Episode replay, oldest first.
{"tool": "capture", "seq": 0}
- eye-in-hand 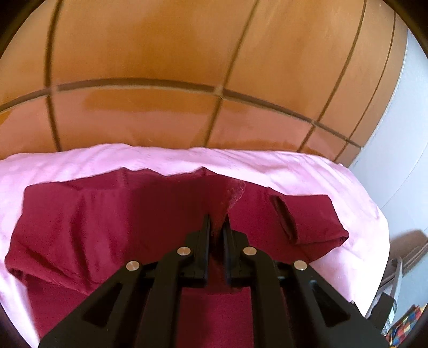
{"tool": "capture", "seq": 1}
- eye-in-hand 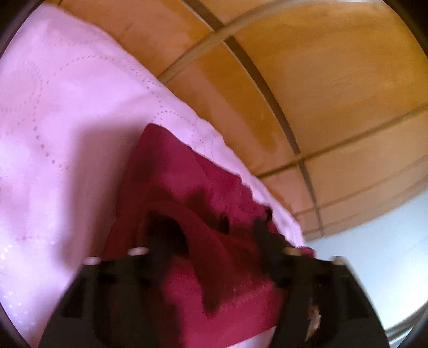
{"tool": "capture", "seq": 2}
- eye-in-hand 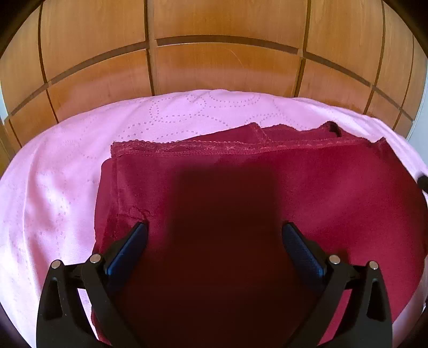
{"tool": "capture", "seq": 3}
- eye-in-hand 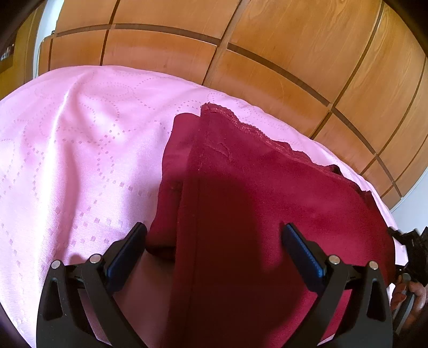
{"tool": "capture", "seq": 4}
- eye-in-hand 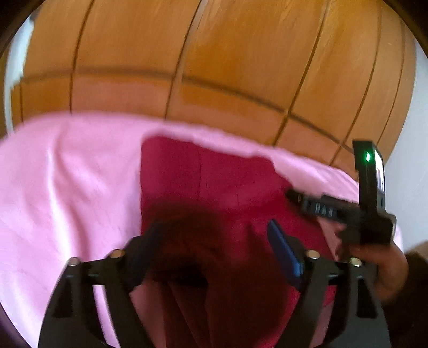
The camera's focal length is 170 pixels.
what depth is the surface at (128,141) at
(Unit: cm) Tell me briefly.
30.1 cm, roughly.
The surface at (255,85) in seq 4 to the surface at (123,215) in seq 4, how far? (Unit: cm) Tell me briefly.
They're about 48.9 cm apart.
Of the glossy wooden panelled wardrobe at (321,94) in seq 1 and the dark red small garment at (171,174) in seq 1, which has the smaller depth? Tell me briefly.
The dark red small garment is in front.
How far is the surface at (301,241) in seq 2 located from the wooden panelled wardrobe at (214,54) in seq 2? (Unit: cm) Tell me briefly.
About 40.0 cm.
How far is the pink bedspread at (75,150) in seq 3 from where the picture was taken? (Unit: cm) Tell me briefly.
It's 11.1 cm away.
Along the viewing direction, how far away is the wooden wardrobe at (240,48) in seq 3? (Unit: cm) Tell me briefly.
Estimated at 33.0 cm.
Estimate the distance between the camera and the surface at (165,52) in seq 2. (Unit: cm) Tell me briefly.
Estimated at 28.8 cm.
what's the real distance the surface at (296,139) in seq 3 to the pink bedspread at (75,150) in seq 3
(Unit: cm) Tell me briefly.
Roughly 38.9 cm.
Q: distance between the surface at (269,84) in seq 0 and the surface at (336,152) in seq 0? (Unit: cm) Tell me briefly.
The distance is about 65.2 cm.
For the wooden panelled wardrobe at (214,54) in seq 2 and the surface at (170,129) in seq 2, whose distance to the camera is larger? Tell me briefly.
It's the wooden panelled wardrobe at (214,54) in seq 2.
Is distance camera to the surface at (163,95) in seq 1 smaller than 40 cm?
Yes.
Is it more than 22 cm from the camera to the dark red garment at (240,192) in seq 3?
No.
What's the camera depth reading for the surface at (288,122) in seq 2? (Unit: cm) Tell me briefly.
I'd say 23.0 cm.
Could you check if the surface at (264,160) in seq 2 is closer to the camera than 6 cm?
No.
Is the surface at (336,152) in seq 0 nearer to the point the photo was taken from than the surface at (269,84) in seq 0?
No.
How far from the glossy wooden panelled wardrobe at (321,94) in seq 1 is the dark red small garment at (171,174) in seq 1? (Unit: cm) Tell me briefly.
34.4 cm or so.
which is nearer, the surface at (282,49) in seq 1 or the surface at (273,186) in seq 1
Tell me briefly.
Looks like the surface at (282,49) in seq 1.
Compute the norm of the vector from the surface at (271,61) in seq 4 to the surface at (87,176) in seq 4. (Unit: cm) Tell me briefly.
Just about 55.3 cm.
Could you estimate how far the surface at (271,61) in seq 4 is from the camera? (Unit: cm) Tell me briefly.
I'd say 39.0 cm.
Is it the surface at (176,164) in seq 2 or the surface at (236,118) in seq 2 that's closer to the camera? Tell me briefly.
The surface at (176,164) in seq 2 is closer.
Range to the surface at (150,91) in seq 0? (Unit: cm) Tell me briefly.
Roughly 28.2 cm from the viewpoint.
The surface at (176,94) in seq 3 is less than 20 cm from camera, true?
No.
